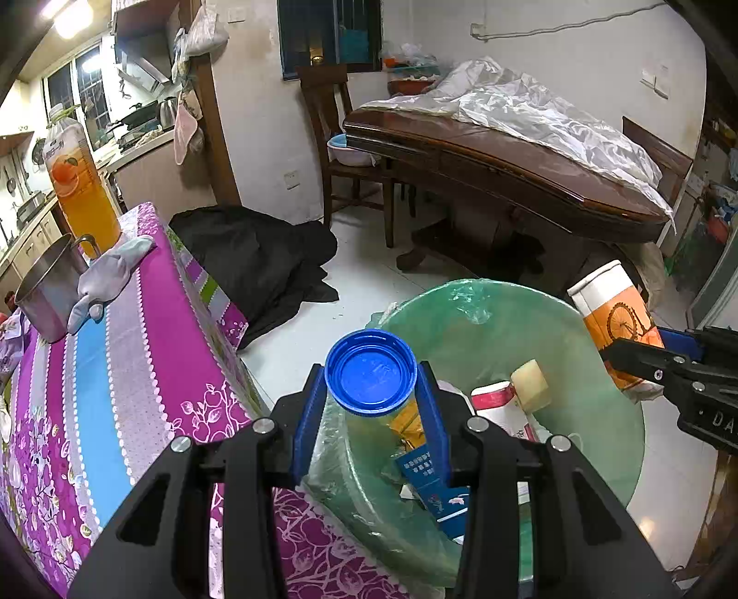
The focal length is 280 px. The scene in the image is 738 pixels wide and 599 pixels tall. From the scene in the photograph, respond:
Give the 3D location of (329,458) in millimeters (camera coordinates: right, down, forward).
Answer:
(-27, 98, 160)

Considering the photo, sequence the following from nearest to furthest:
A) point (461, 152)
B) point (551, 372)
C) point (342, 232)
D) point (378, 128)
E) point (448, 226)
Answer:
point (551, 372), point (461, 152), point (378, 128), point (448, 226), point (342, 232)

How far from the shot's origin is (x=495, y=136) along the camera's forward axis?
54.1 centimetres

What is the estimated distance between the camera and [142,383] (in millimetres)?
170

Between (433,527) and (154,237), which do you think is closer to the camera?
(433,527)

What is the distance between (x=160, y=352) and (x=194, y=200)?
1.453 m

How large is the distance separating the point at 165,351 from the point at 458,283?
258 millimetres

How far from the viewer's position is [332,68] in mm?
1083

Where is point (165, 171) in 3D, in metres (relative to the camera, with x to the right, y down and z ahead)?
(-1.042, -0.672, 1.027)

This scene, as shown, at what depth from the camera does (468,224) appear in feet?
3.565

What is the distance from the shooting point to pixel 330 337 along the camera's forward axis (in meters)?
1.087

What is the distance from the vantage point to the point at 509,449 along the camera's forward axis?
0.201ft

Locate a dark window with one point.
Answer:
[330,34]

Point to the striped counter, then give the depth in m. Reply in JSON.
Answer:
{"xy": [152, 332], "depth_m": 0.206}

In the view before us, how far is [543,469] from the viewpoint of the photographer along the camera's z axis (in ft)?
0.185

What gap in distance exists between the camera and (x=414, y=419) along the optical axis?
0.235m

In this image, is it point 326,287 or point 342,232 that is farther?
point 342,232

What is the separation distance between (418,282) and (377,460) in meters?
1.087

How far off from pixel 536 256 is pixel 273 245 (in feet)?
3.965
